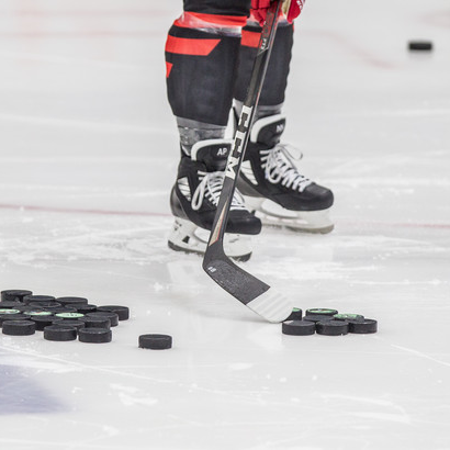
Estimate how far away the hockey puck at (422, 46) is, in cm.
1473.4
